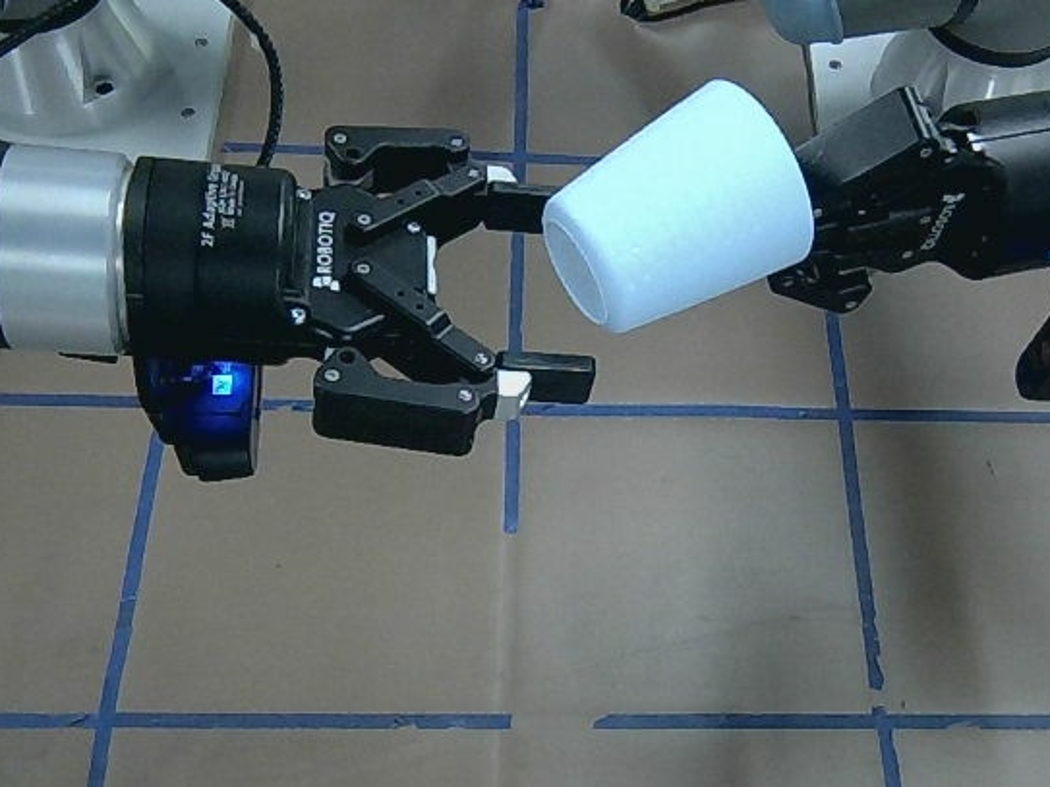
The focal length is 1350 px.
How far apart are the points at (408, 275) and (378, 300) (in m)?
0.021
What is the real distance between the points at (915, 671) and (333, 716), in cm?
37.5
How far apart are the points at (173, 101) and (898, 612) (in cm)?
70.3
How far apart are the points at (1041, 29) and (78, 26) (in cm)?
72.3
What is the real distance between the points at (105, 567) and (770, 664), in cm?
44.6
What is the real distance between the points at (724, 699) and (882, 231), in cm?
38.1
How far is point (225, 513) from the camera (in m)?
0.914
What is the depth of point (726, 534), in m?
0.930
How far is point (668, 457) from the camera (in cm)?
95.2
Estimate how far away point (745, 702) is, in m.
0.864
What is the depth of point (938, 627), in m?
0.902
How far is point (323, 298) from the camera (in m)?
0.502
